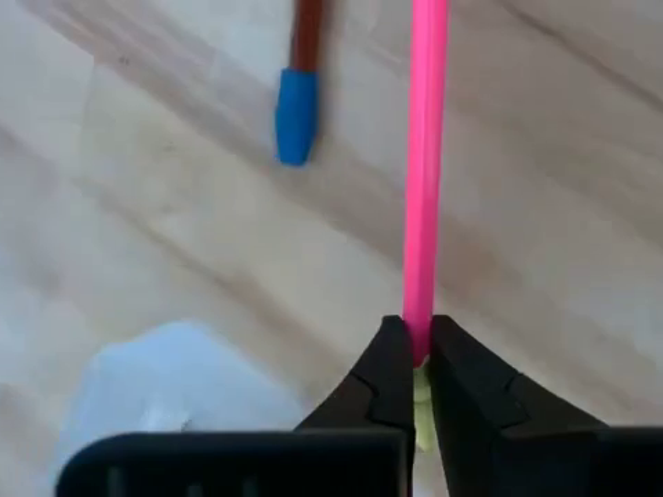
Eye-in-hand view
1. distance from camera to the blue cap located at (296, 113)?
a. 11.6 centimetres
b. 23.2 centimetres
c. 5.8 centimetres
a
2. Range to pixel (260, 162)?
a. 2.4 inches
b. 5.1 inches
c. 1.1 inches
b
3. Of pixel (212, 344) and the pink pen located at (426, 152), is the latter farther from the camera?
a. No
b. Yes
a
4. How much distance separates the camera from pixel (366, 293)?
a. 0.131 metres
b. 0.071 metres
a
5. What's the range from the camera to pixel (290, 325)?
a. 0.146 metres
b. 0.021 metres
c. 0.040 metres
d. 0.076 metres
a
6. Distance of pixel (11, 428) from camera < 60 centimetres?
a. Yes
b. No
a
